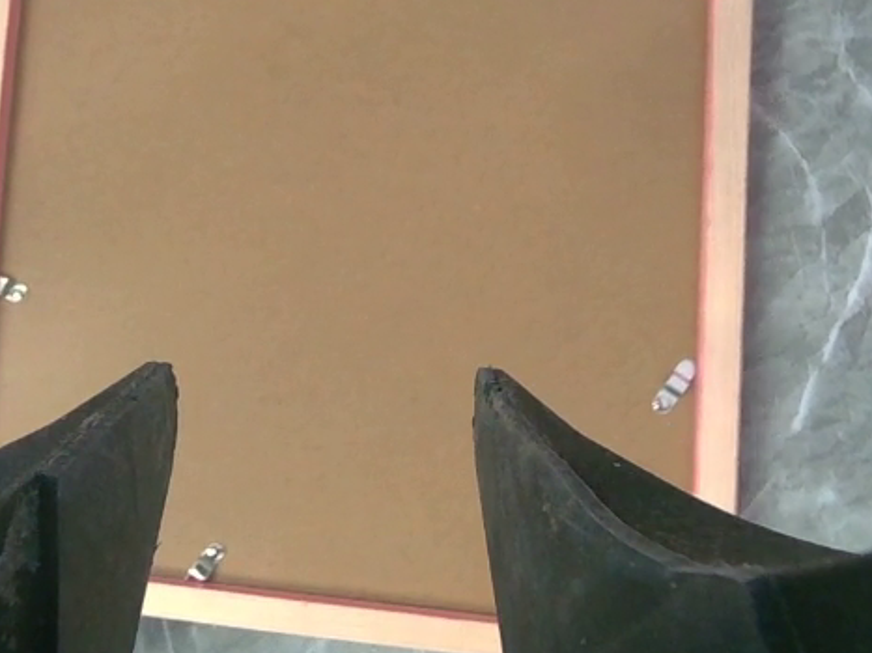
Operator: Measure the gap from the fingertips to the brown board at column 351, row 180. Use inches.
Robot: 9.3 inches
